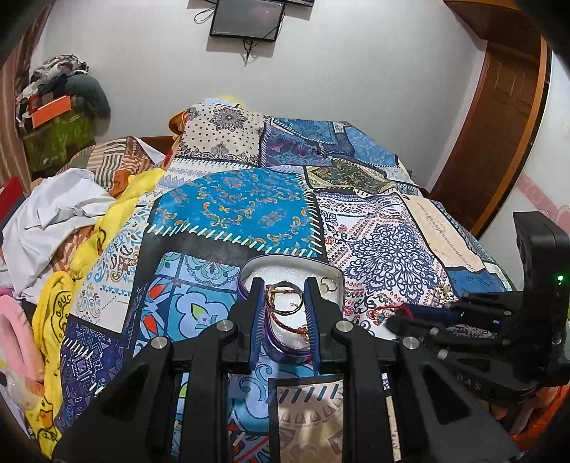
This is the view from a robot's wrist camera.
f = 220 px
Query: distance camera the spot at pixel <417, 150>
(in centimetres)
Result: That's 170.3 centimeters.
Query: Distance of the spot at pixel <152, 207> relative to the spot at pixel <444, 242>? (in centimetres)
Result: Around 46.1 centimeters, point to point.
Query: depth of the spot at pixel <444, 242> relative to the spot at pixel <152, 207>, how much more
(in centimetres)
Result: Something like 7.8 centimeters.
Query: is the spot at pixel <219, 123> further away than 30 centimeters from cam
Return a boolean.
Result: true
Query: The spot at pixel <436, 155>: more than 300 centimeters from the lens or not? Return a boolean.
Result: false
Query: So how far away from us is the spot at pixel <371, 69> in this picture? (in centimetres)
Result: Around 115.5 centimeters.
